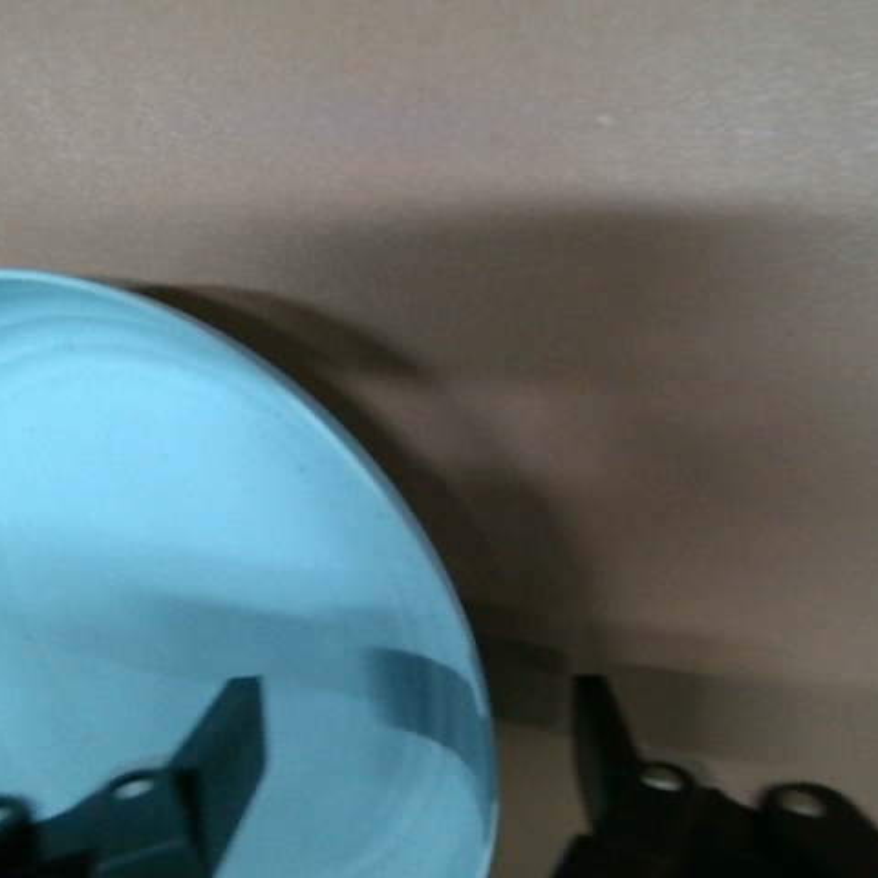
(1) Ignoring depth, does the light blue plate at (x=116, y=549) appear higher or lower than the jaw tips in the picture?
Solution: higher
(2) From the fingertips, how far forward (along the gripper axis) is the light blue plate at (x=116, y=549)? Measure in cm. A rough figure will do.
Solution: 2
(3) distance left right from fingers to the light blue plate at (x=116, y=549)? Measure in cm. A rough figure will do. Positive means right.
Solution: -8
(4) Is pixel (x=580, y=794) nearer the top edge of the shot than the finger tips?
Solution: no
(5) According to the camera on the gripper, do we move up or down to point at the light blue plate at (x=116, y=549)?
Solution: up
